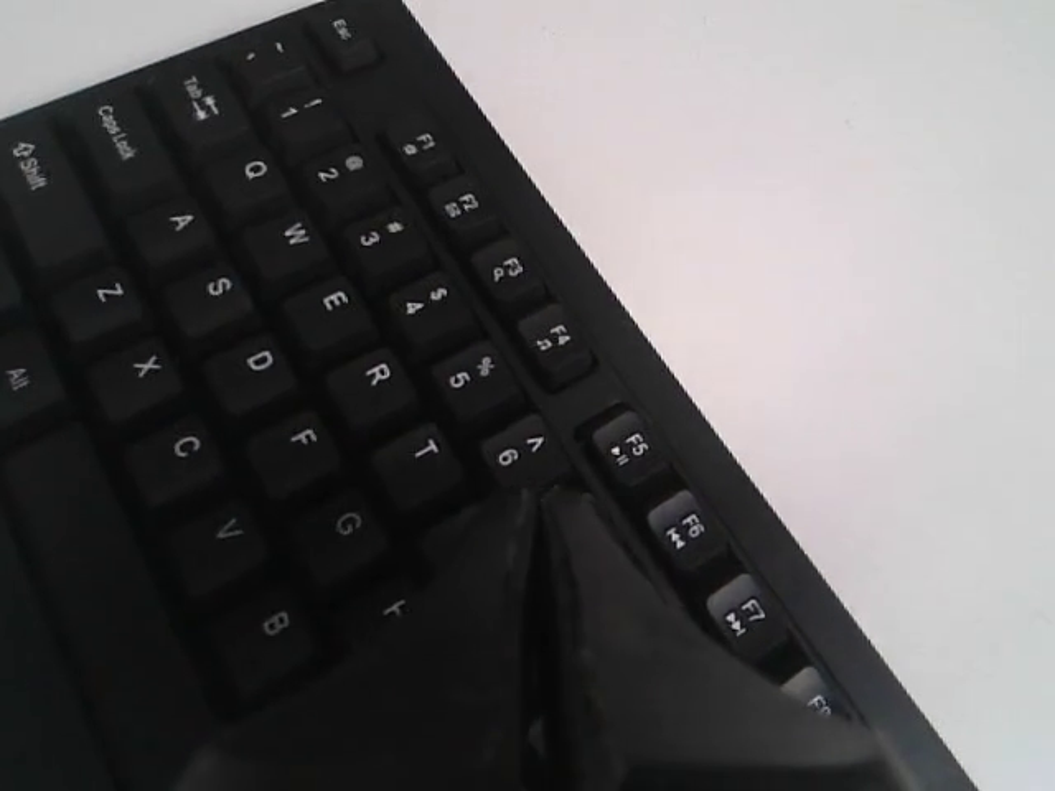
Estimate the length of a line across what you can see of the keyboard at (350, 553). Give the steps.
True size ≈ 12.6 cm
Endpoints: (99, 737), (643, 340)
Apparent size = √((643 - 99)² + (737 - 340)²) = 673 px
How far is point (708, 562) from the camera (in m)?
0.158
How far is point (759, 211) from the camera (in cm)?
22.8
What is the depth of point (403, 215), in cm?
18.4
